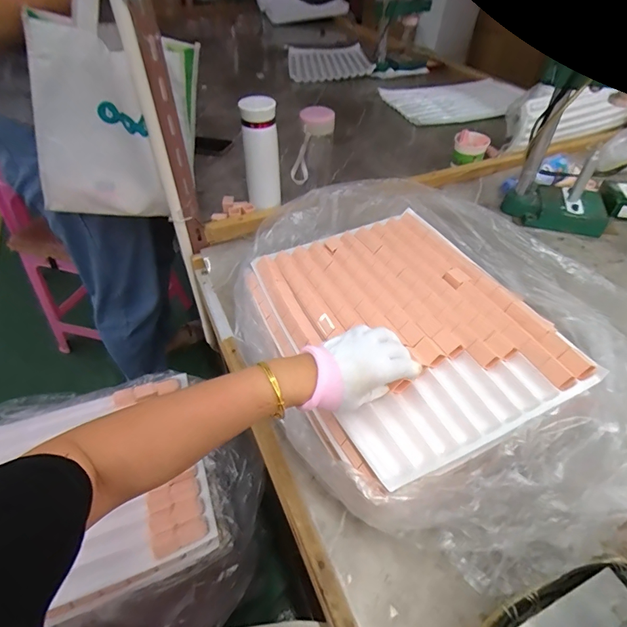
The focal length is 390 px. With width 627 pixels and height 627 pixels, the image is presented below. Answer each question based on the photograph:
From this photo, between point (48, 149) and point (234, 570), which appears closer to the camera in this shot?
point (48, 149)

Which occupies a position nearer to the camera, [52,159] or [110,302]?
[52,159]

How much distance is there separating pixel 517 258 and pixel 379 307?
0.284 m

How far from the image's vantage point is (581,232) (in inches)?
32.33

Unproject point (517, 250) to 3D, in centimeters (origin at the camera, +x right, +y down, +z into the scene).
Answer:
(33.2, -10.2, 64.3)

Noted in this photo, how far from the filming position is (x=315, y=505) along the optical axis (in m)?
0.454

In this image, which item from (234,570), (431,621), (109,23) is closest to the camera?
(431,621)

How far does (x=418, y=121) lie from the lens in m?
1.180

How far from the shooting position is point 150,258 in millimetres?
897

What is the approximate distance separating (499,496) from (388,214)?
46.4 cm

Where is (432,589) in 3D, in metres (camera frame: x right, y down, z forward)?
(0.120, 0.280, 0.399)

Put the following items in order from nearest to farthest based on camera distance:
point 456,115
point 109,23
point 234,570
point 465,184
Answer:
point 109,23 < point 234,570 < point 465,184 < point 456,115

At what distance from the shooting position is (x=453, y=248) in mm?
627

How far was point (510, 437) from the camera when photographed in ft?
1.363

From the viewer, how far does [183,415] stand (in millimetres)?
352

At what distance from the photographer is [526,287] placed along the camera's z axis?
643 mm

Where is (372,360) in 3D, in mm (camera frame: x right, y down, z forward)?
(60, 47, 397)

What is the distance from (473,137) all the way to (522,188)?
0.185m

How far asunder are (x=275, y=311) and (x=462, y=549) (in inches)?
13.82

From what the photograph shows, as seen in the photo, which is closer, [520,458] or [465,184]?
[520,458]

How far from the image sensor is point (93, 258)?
2.819 ft

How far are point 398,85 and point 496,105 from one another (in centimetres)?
44.0

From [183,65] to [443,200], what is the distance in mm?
465
